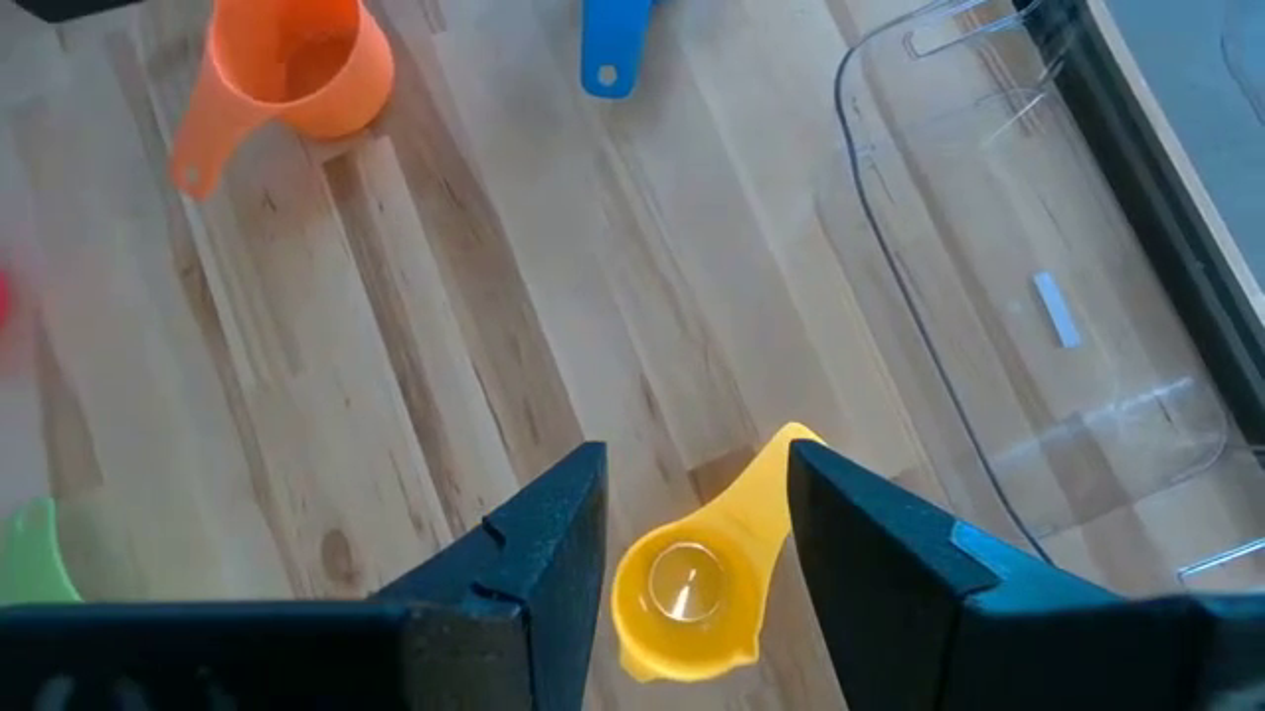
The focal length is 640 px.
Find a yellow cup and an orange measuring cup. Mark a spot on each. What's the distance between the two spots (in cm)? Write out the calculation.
Yellow cup: pixel (696, 569), depth: about 33.4 cm
Orange measuring cup: pixel (297, 58), depth: about 38.5 cm
Gap across the image: about 37.8 cm
Depth gap = 38.5 - 33.4 = 5.1 cm
Straight-line distance = sqrt(gap across the image^2 + depth gap^2) = sqrt(37.8^2 + 5.1^2) = 38.1 cm
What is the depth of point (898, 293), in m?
0.35
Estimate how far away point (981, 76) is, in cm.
35.9
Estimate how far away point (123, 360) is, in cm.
37.4
